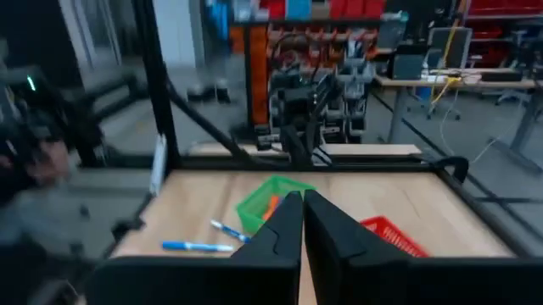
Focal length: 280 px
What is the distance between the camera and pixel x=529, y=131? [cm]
230 cm.
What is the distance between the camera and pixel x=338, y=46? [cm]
197 cm.
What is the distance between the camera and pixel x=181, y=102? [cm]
68 cm.
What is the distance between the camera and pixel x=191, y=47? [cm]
459 cm.
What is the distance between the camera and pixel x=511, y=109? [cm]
340 cm.
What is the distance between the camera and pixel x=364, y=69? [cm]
203 cm.
